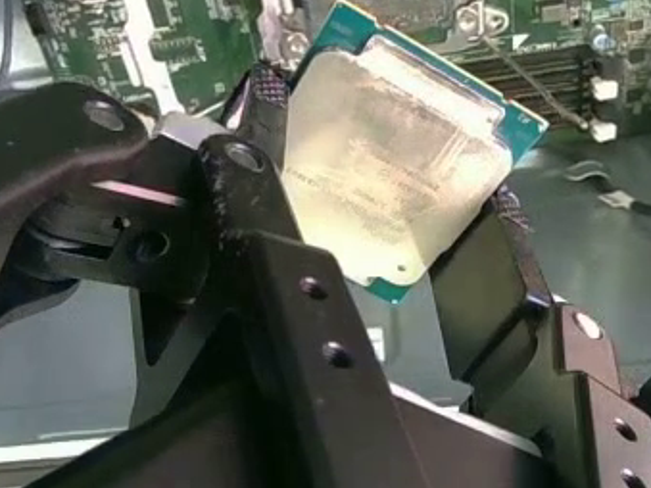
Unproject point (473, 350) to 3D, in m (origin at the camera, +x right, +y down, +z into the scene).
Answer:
(0.025, 0.018, 0.132)

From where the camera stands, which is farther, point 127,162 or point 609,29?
point 609,29

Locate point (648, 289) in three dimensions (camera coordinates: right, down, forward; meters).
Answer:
(0.114, 0.016, 0.270)

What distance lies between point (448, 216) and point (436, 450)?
0.225 feet

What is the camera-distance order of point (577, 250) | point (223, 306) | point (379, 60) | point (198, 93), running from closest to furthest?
point (223, 306) < point (379, 60) < point (577, 250) < point (198, 93)

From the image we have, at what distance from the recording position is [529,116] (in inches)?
5.45

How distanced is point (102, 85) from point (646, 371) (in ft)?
0.794

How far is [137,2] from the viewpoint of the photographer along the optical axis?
0.841 ft

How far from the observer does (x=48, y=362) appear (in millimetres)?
283

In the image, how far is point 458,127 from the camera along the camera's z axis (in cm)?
13.5

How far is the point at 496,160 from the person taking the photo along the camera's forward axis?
0.138 meters

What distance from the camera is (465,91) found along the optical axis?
0.136 m

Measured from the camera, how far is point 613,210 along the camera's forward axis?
0.307 meters

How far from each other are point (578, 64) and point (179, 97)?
17.0cm

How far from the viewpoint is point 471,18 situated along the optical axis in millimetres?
302

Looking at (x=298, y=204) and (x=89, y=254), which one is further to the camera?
(x=298, y=204)

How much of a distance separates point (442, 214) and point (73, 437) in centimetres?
15.6
